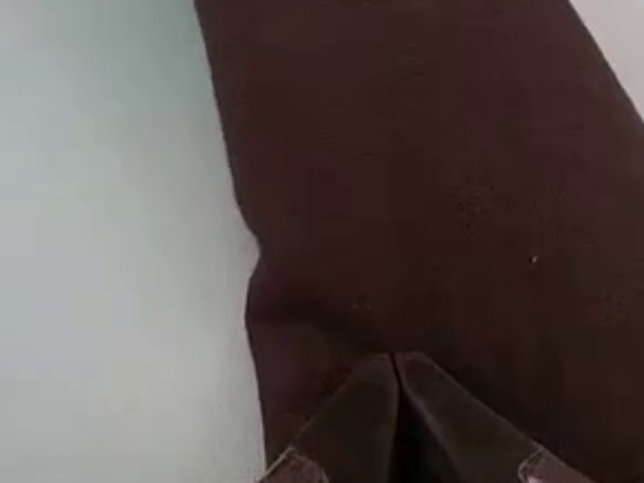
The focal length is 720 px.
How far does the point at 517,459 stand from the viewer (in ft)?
0.235

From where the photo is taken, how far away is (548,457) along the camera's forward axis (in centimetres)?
7.2

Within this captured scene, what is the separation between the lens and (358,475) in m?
0.069

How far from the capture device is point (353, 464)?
7.1 centimetres

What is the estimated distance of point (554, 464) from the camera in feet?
0.232

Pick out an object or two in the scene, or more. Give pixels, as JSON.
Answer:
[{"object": "cloth", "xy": [451, 155]}]

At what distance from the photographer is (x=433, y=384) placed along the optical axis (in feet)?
0.307

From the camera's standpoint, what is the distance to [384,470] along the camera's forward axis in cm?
7.1

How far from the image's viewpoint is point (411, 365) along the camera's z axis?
102 millimetres
